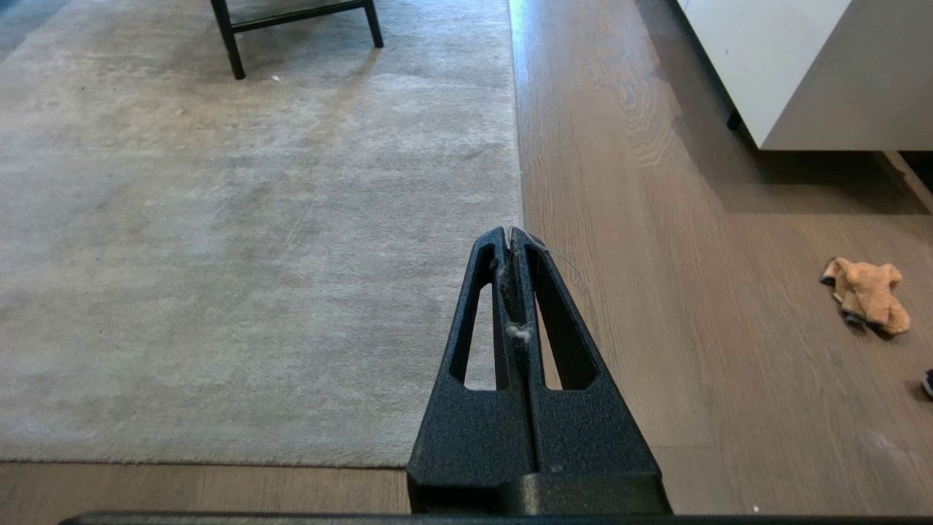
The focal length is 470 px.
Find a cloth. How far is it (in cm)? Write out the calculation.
Location: (868, 294)
Edges: (862, 327), (870, 263)
Span in pixels = √((870 − 862)² + (327 − 263)²) = 64 px
Physical span ≈ 11.4 cm
Depth = focal length × physical span ÷ span in pixels = 470 × 11.4 ÷ 64 = 83.7 cm
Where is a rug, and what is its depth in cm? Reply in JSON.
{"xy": [255, 218], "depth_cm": 98.3}
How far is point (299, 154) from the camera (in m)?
1.10
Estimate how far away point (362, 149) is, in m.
1.11
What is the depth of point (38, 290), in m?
0.88
